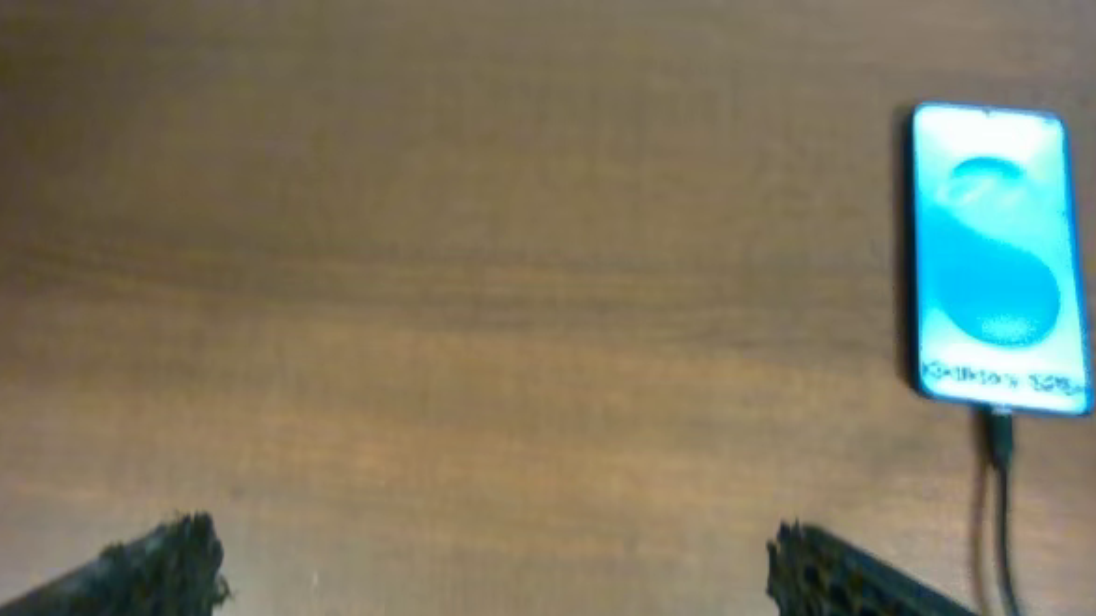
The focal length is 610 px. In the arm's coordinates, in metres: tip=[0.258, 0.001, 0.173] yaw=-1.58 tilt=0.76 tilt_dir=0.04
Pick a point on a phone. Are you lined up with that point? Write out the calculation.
Phone: pixel (999, 336)
Spot straight below the gripper: (520, 535)
Error right in the image ≈ 0.227 m
Error up in the image ≈ 0.091 m
Image right, in the arm's axes = (cos(yaw), sin(yaw)) = (cos(-1.58), sin(-1.58)) = (-0.009, -1.000)
Image up, in the arm's axes = (-sin(yaw), cos(yaw)) = (1.000, -0.009)
Move = error right · image right + error up · image up = 0.227 · (-0.009, -1.000) + 0.091 · (1.000, -0.009) = (0.089, -0.228) m
New position = tip + move = (0.258, 0.001) + (0.089, -0.228) = (0.347, -0.227) m
Distance to move = √(0.089² + (-0.228)²) = 0.245 m
Lined up (within 0.02 m)? 0.245 ≥ 0.02, so no
